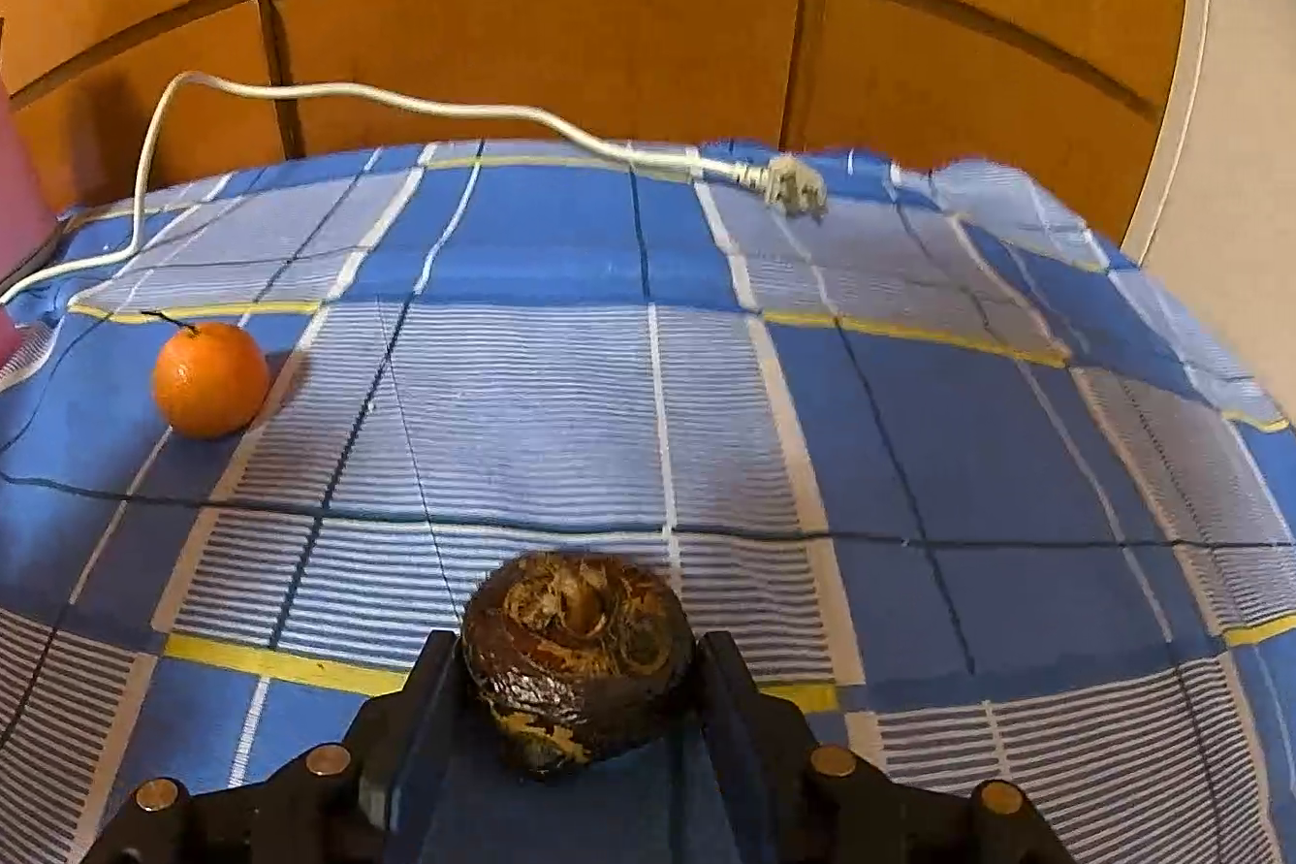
If the image's left-right axis were reversed, which side of the orange at (x=211, y=378) would the dark brown round fruit at (x=578, y=645) be on: left or right?
A. right B. left
B. left

If this photo were flipped top to bottom, would the plug at (x=791, y=184) appear to the left or right of the dark brown round fruit at (x=578, y=645)?
A. right B. left
A. right

If the two objects were actually the same size, which would look smaller in the image, the plug at (x=791, y=184) or the dark brown round fruit at (x=578, y=645)?
A. the dark brown round fruit B. the plug
B. the plug

Applying a synthetic depth-of-field filter focused right near the lens, which would lose less detail, the plug at (x=791, y=184) or the dark brown round fruit at (x=578, y=645)?
A. the plug B. the dark brown round fruit
B. the dark brown round fruit

If the plug at (x=791, y=184) were moved to the other side of the orange at (x=211, y=378), which way would it travel in the picture, left or right?
A. left B. right
A. left

